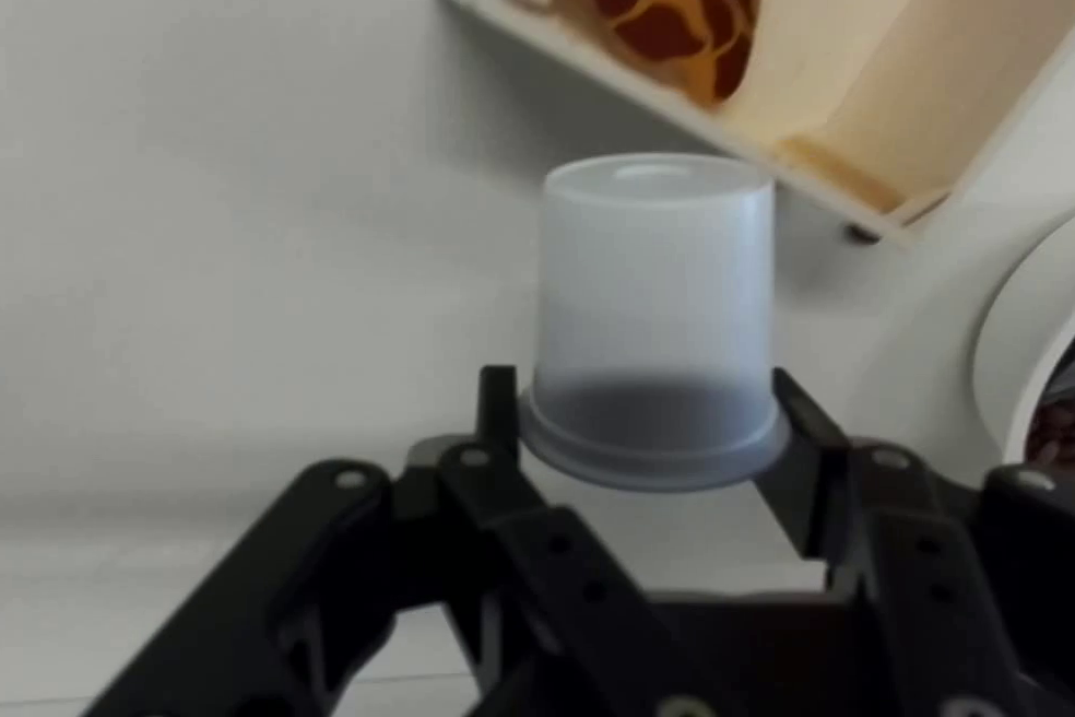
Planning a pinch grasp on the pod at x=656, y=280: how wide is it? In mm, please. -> 43 millimeters
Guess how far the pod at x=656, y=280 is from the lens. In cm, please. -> 13.7 centimeters
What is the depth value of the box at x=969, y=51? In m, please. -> 0.206 meters
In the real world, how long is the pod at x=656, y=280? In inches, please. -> 2.5 inches
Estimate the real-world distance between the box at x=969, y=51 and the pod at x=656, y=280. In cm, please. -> 13.3 centimeters
